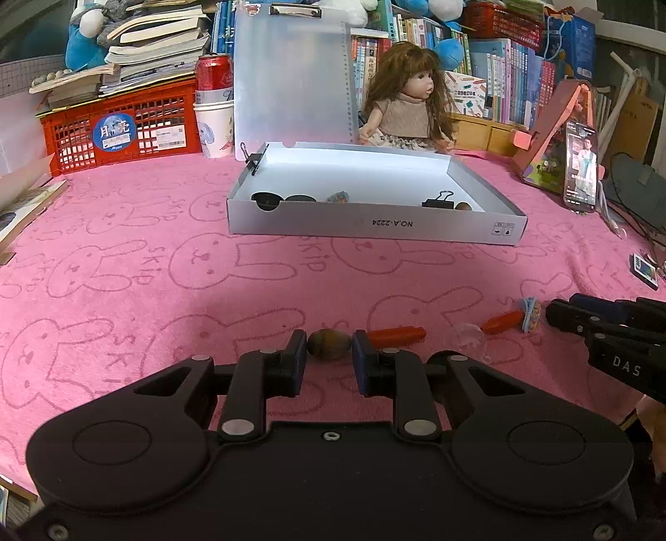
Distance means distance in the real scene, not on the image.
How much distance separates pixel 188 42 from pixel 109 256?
1.372 feet

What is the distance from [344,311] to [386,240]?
0.338ft

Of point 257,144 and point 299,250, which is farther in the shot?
point 257,144

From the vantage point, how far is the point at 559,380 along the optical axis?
0.512 ft

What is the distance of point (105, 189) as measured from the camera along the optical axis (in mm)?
371

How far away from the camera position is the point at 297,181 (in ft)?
1.256

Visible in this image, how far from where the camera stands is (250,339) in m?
0.179

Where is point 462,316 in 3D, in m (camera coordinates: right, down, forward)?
(0.094, 0.039, 0.206)

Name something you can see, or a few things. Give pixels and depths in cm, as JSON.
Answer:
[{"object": "nut", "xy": [328, 343], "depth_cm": 16.7}]

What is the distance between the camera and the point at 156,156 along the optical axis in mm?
511

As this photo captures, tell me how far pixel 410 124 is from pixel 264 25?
1.095ft

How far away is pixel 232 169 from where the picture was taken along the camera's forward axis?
16.99 inches

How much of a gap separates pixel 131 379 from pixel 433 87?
2.009ft

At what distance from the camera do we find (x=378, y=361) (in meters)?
0.100

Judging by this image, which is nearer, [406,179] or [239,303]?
[239,303]

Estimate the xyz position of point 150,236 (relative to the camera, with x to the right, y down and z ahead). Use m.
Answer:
(-0.175, -0.024, 0.266)

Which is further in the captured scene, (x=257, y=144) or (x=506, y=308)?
(x=257, y=144)

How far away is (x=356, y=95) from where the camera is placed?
53.2 centimetres
